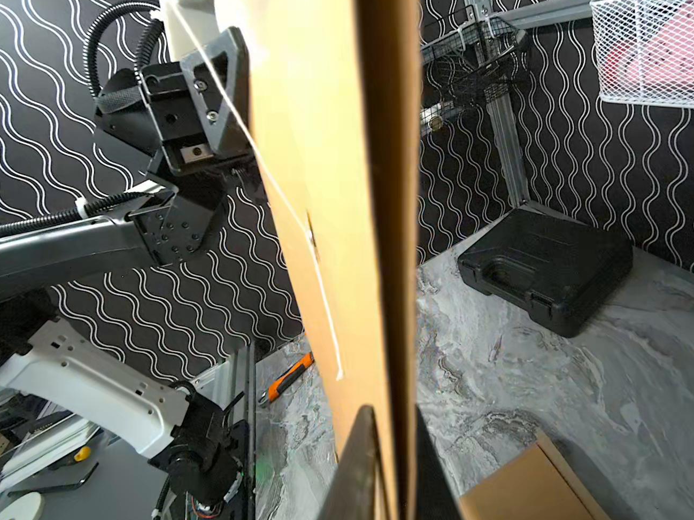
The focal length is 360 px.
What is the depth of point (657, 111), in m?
0.53
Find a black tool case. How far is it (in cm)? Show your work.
Pixel: (544, 262)
Edges: (490, 229), (608, 294)
Span in the image = √((608 - 490)² + (294 - 229)²) = 135 px
Physical span ≈ 23.0 cm
Depth = focal length · physical span / span in the image = 360 · 23.0 / 135 = 61.3 cm
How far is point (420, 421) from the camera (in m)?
0.08
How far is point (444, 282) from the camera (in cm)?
75.4
